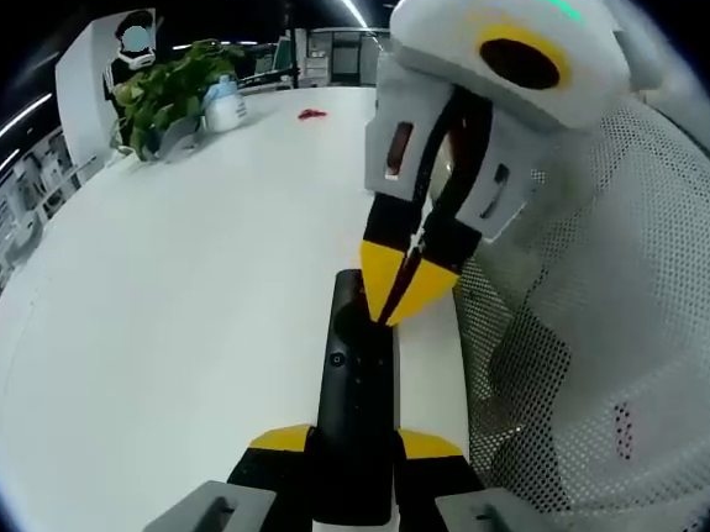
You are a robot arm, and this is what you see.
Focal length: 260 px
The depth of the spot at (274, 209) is 10.4 in.
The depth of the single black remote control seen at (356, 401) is 4.6 in.
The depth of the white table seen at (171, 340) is 5.9 in.
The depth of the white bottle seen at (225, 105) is 19.2 in.
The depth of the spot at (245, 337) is 6.1 in.
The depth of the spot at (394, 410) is 4.8 in.
